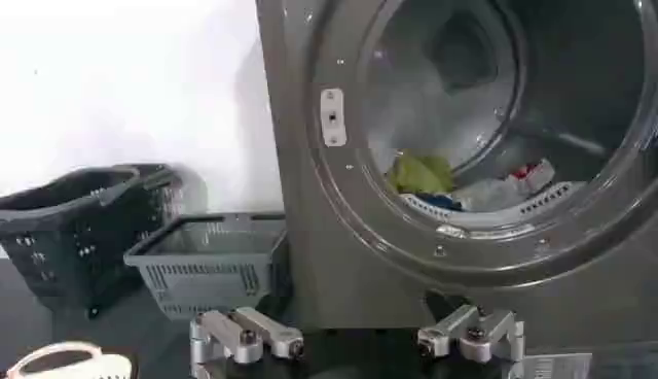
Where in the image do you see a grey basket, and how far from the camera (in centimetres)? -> x=211, y=263, 8.9 cm
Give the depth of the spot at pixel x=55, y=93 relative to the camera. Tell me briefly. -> 12.7 cm.
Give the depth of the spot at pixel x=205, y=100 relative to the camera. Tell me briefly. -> About 12.5 cm from the camera.
